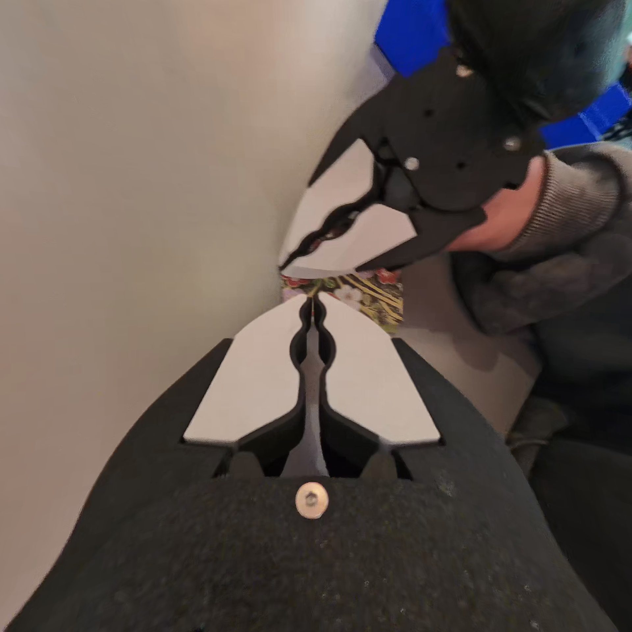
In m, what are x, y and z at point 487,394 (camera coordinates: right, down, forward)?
(0.156, 0.072, 0.243)

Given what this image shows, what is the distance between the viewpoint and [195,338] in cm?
16.3

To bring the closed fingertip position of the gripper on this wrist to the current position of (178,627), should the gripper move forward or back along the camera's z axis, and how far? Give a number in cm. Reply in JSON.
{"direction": "back", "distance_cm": 10.7}

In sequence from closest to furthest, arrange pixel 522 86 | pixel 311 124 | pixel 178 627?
1. pixel 178 627
2. pixel 522 86
3. pixel 311 124

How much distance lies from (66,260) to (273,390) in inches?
6.13

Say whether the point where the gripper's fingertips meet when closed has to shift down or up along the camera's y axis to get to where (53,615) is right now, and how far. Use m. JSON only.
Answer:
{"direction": "down", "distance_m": 0.053}

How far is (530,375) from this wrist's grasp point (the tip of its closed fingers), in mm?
266

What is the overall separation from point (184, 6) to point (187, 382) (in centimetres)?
34.1

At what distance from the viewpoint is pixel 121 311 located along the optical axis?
15.2 centimetres

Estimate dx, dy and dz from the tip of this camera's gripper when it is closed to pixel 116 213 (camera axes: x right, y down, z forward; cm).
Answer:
(-12.3, -5.4, 2.2)

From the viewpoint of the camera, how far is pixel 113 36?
0.650 feet

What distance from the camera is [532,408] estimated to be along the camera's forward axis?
10.40 inches

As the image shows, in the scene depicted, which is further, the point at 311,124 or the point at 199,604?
the point at 311,124

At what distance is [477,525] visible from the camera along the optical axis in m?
0.046

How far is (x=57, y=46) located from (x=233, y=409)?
0.919 ft

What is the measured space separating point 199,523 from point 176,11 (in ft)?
1.193

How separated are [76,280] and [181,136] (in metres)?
0.129

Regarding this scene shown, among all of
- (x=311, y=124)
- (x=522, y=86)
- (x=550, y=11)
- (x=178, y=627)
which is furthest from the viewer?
(x=311, y=124)

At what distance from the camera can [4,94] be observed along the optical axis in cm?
15.9

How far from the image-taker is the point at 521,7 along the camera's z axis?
0.207 ft

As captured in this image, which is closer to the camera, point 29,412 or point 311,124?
point 29,412

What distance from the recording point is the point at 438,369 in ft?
0.752

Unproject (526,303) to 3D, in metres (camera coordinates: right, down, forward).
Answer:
(0.166, -0.010, 0.209)

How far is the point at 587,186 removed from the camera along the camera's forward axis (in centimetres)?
16.7

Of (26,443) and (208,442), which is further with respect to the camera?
(26,443)

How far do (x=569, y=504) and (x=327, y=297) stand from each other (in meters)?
0.247

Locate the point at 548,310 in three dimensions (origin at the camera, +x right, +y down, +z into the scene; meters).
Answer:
(0.181, -0.004, 0.206)
